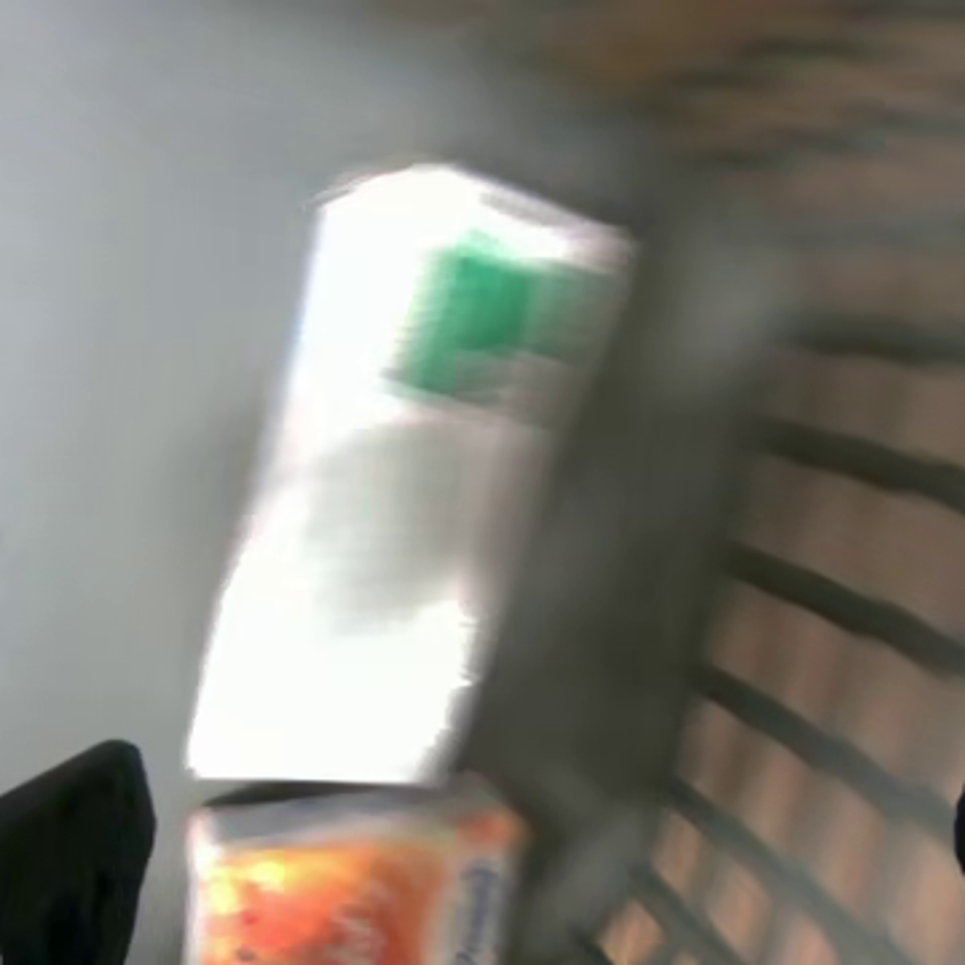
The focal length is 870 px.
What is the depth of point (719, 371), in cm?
22.9
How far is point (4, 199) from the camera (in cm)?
15.1
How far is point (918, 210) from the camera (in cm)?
18.6
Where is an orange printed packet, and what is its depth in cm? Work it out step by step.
Location: (355, 872)
Edges: (188, 871), (516, 871)
Size in the image = 516 - 188 = 328 px
Real size ≈ 7.5 cm
Distance = focal length · real size / size in the image = 870 · 7.5 / 328 = 19.9 cm
